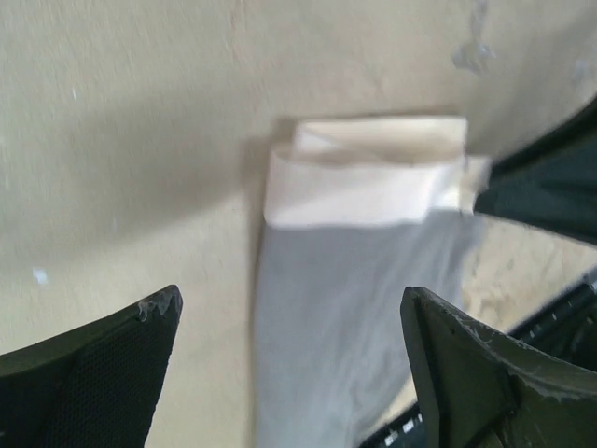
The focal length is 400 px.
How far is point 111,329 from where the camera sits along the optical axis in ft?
0.332

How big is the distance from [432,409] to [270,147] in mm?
144

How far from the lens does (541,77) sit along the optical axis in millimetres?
280

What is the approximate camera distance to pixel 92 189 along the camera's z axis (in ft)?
0.601

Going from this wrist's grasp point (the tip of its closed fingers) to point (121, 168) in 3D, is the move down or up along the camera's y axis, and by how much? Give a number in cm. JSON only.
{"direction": "up", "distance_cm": 5.1}

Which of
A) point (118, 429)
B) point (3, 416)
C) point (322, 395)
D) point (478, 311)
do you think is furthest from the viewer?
point (478, 311)

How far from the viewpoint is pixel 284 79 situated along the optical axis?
204 mm

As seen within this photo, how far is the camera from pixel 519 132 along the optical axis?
287 mm

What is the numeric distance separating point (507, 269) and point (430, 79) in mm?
182

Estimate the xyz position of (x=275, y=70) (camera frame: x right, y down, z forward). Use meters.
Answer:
(-0.011, -0.076, 0.201)

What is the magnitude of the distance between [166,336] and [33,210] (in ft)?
0.300

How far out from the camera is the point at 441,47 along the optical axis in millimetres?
238

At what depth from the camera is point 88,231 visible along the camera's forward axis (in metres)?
0.187

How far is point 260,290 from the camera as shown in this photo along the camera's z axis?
0.768ft

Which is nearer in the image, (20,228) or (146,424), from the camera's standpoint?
(146,424)

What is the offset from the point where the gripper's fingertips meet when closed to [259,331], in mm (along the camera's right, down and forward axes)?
(-23, 38, 94)

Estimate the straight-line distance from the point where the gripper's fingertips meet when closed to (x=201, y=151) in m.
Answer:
0.092

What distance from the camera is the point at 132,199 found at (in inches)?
7.53

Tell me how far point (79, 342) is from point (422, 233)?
22.8cm

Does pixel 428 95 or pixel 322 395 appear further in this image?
pixel 322 395

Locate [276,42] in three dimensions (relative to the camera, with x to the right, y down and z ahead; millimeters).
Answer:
(-10, -89, 197)

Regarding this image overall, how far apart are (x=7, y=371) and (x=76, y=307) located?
0.132m

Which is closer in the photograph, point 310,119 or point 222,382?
point 310,119

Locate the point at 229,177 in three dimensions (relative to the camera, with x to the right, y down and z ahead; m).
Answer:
(-0.035, -0.023, 0.207)

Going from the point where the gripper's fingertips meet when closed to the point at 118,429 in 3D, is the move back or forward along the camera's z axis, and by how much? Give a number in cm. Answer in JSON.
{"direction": "back", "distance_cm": 4.6}

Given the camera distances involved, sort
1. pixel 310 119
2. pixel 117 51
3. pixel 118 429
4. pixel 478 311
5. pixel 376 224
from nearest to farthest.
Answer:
pixel 118 429 < pixel 117 51 < pixel 310 119 < pixel 376 224 < pixel 478 311

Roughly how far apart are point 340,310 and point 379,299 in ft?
0.104
